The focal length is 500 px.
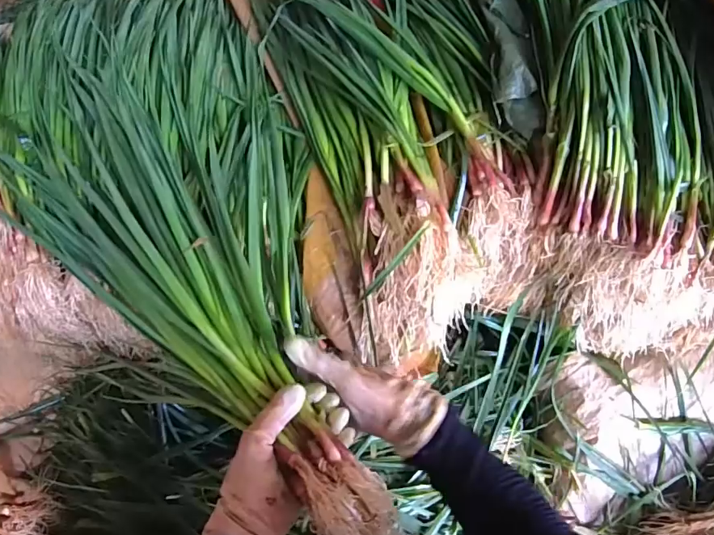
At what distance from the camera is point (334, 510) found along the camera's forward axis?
1.102 feet

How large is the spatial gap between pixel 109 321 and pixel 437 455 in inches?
15.18

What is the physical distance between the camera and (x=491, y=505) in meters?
0.357

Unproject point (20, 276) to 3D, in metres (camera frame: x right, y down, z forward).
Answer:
(-0.393, -0.002, 0.488)

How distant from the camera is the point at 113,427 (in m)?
0.597

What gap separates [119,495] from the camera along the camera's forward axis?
56.5 cm

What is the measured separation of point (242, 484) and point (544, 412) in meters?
0.488

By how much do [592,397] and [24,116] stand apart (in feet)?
2.787

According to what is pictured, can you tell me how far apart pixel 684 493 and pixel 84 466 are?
0.928m

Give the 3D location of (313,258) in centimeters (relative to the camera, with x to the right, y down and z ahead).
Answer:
(-5.1, -1.1, 59.5)

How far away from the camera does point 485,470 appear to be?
1.218 feet

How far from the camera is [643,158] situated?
47.4 centimetres

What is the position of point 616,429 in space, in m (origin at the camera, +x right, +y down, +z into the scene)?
(0.371, 0.217, 0.608)

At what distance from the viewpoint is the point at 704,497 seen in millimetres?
561

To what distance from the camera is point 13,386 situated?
26.01 inches

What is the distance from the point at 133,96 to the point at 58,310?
27.4 cm

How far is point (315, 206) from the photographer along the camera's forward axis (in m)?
0.611
